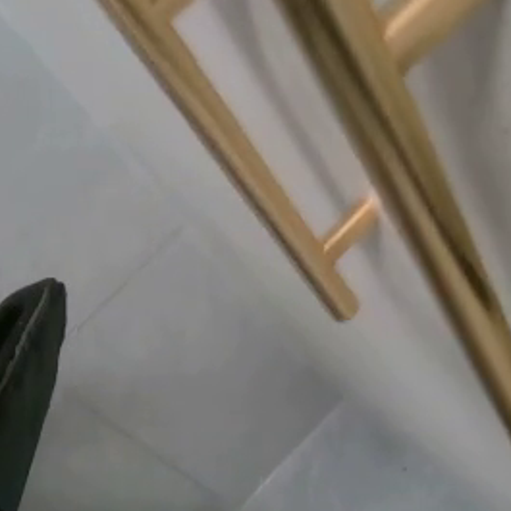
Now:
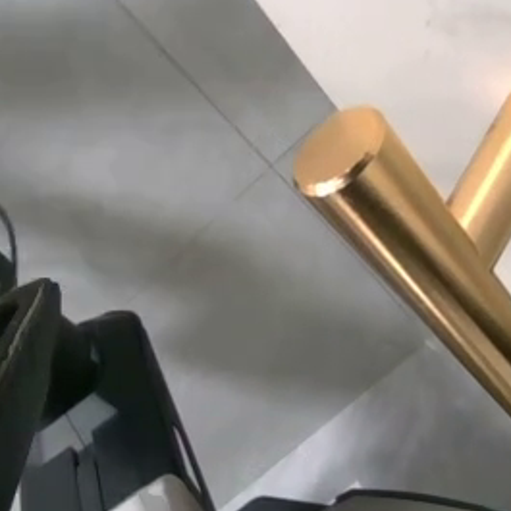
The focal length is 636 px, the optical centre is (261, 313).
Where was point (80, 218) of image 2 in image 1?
out of view
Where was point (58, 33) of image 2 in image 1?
out of view
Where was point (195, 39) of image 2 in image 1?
out of view
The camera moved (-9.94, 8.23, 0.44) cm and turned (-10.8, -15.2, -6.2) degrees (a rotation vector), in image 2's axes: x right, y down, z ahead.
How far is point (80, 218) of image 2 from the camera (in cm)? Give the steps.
Match in image 1: out of view, so can't triangulate
Depth by eye ≈ 66.2 cm
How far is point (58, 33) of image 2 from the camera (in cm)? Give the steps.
Match in image 1: out of view, so can't triangulate
Depth by eye ≈ 54.7 cm
